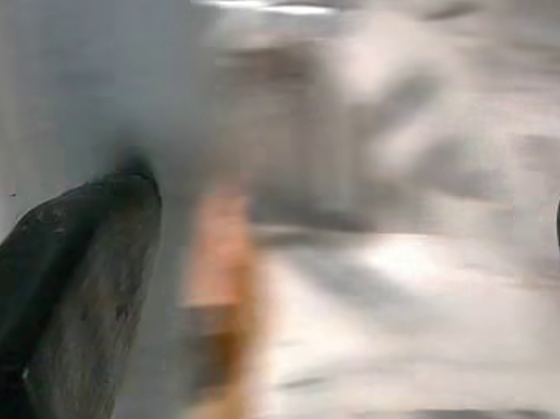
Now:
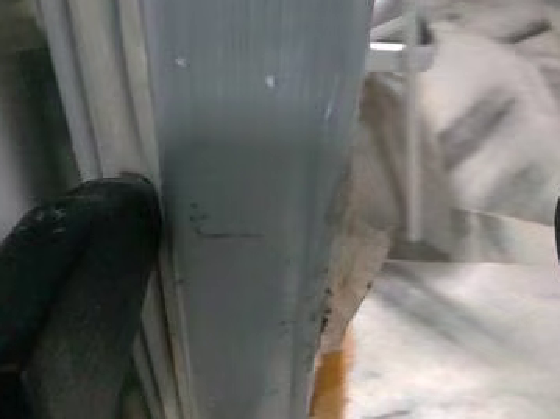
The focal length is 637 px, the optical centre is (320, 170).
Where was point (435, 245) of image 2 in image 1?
[349, 215]
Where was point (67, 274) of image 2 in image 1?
on the gripper
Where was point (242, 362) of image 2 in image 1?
hidden
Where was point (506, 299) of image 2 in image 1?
[421, 269]
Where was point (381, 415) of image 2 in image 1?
[293, 383]
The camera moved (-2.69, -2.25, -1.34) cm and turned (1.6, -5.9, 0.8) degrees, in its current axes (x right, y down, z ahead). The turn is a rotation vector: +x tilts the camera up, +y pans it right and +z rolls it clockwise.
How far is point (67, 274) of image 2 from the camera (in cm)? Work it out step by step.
Same point in image 1: it moves with the camera, so can't triangulate
Estimated depth ≈ 6.8 cm
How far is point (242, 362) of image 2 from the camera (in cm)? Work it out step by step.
Same point in image 1: hidden, so can't triangulate
Estimated depth ≈ 12.5 cm
